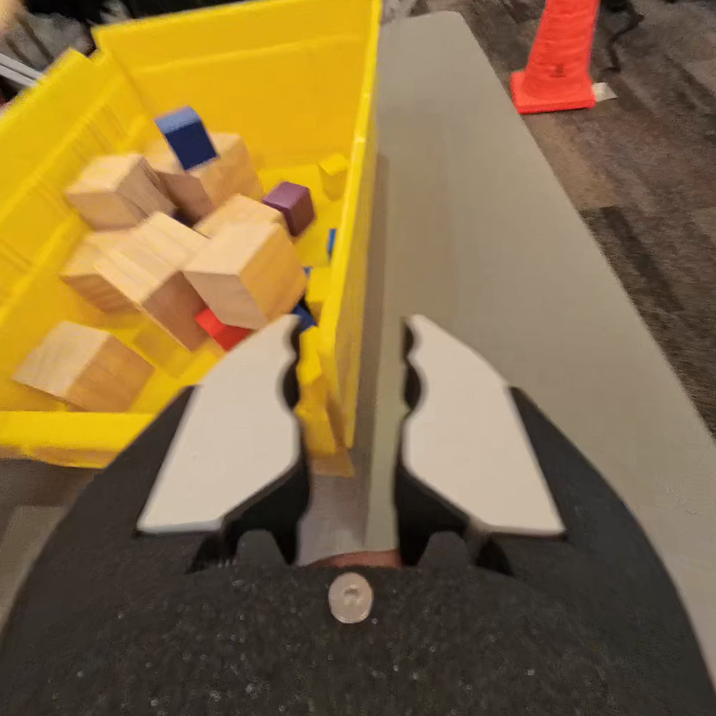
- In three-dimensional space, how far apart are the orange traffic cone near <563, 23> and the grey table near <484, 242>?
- about 164.9 centimetres
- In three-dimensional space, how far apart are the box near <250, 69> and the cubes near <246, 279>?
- about 20.7 centimetres
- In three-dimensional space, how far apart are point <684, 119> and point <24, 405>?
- about 196.9 centimetres
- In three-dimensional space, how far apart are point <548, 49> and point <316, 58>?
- about 162.1 centimetres
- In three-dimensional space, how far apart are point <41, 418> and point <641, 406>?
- about 26.4 centimetres
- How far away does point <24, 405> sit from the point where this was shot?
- about 19.6 centimetres
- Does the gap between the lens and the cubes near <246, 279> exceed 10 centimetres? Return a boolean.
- true
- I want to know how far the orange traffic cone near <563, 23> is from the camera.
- about 125.8 centimetres
